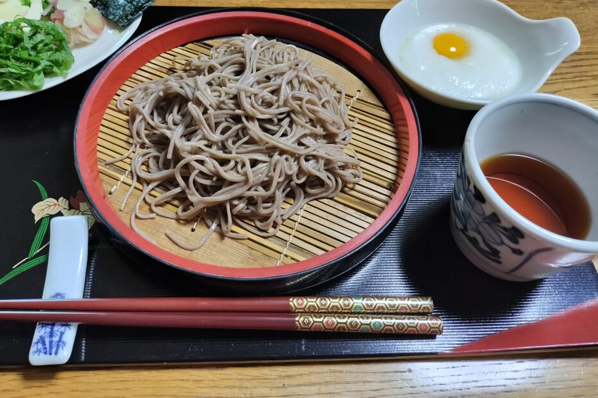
[request] Camera-to-red chopstick at (233, 320) range? I need it in mm.
[reply] 248 millimeters.
[request] Quick one: depth of the white porcelain chopstick rest at (61, 287)? I need it in mm.
[reply] 258 millimeters.
[request] In three-dimensional space, how far apart are the bamboo draining tray at (295, 229) and the red chopstick at (233, 320)? I need it in mm.
[reply] 60 millimeters.
[request] Is the white ceramic bowl with spout at (489, 19) less than 200 millimeters from the camera?
[reply] No.
[request] For this image, determine the depth of the bamboo draining tray at (295, 229). I need it in mm.
[reply] 286 millimeters.
[request] Looking at this photo, is the point at (63, 72) or the point at (99, 308) farther from where the picture was taken?
[reply] The point at (63, 72).
